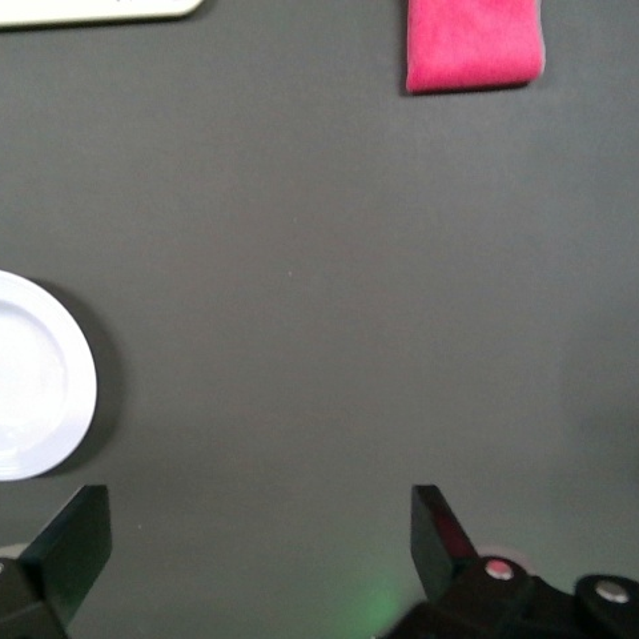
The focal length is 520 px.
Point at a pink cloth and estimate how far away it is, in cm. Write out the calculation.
Pixel: (465, 43)
Endpoints: (408, 45), (542, 45)
Apparent span = 542 − 408 = 134 px
True span ≈ 11.8 cm
Depth = focal length × true span / apparent span = 520 × 11.8 / 134 = 45.8 cm
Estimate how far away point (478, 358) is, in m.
0.52
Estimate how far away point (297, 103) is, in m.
0.49
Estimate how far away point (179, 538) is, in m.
0.57
